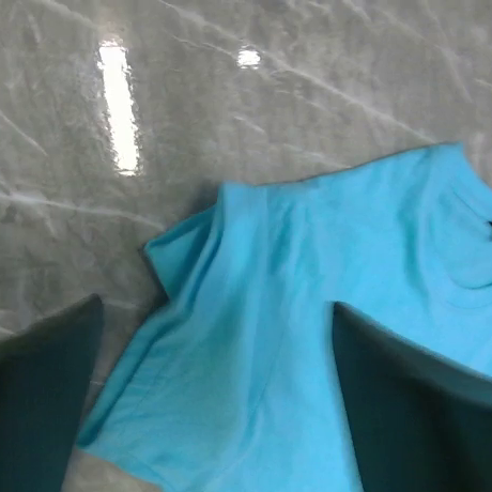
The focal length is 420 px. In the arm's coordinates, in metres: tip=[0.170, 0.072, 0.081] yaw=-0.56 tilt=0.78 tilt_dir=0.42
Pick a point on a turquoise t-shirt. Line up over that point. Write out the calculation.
Turquoise t-shirt: at (218, 409)
Where the gripper would land: (153, 262)
Error right in the picture ≈ 0.036 m
Error up in the picture ≈ -0.095 m
Picture right, in the arm's axes = (cos(yaw), sin(yaw)) = (cos(-0.56), sin(-0.56)) = (0.847, -0.531)
Picture up, in the arm's axes = (-sin(yaw), cos(yaw)) = (0.531, 0.847)
Move = error right × picture right + error up × picture up = 0.036 × (0.847, -0.531) + (-0.095) × (0.531, 0.847) = (-0.020, -0.100) m
New position = tip + move = (0.170, 0.072) + (-0.020, -0.100) = (0.150, -0.028) m
Distance to move = √((-0.020)² + (-0.100)²) = 0.102 m
Already lined up (within 0.02 m)? 0.102 ≥ 0.02, so no
